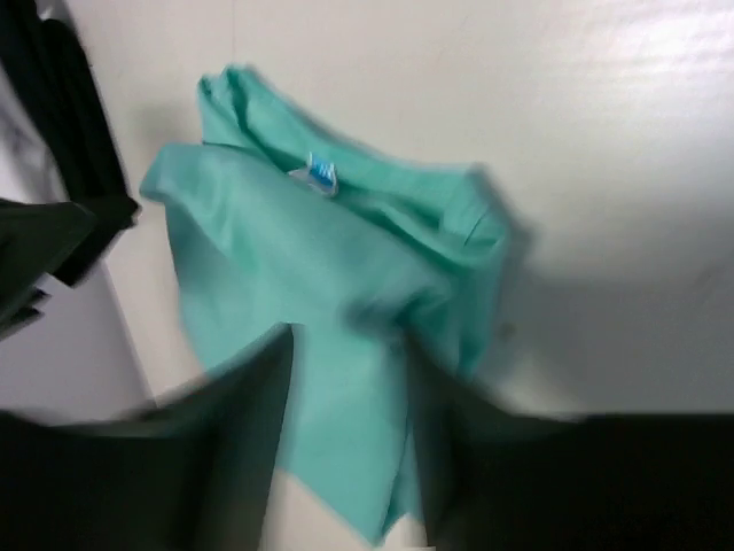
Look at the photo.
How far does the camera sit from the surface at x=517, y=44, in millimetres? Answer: 142
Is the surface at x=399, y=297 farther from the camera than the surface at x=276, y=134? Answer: No
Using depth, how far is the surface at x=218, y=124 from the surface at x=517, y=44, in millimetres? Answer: 194
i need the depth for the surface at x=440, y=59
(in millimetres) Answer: 164
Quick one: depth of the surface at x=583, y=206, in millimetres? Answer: 145
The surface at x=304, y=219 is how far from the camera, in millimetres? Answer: 189
